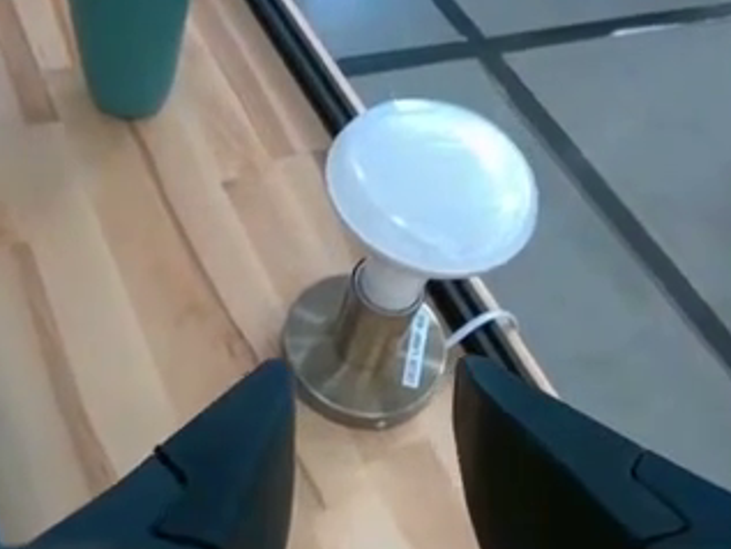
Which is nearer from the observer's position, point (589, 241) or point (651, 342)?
point (651, 342)

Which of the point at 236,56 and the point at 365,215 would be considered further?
the point at 236,56

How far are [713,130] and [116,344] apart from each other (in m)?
2.141

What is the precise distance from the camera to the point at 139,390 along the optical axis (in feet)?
1.356

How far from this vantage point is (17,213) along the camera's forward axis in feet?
1.508

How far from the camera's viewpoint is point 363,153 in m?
0.325

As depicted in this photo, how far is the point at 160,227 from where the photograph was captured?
481 millimetres

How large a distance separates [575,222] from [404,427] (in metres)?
1.484

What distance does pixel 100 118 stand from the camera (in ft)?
1.715

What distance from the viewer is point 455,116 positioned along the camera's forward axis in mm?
348

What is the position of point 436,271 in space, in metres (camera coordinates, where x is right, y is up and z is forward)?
(0.028, 0.002, 0.303)

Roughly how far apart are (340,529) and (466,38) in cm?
198.3

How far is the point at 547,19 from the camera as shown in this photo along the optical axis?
2.331 m

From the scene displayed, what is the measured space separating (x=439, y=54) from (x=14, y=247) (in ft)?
5.941

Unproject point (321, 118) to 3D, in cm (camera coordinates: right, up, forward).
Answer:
(-3.5, 12.0, 57.6)

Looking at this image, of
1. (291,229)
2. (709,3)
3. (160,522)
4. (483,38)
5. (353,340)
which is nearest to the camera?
(160,522)

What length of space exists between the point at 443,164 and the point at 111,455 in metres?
0.229

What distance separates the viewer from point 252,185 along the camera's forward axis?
20.50 inches

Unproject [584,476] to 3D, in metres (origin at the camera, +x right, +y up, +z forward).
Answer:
(0.020, -0.019, 0.071)

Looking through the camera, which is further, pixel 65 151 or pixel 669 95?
pixel 669 95

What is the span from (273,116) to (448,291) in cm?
19.6

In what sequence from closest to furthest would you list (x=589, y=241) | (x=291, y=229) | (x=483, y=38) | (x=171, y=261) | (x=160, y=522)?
(x=160, y=522) < (x=171, y=261) < (x=291, y=229) < (x=589, y=241) < (x=483, y=38)

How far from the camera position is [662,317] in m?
1.714
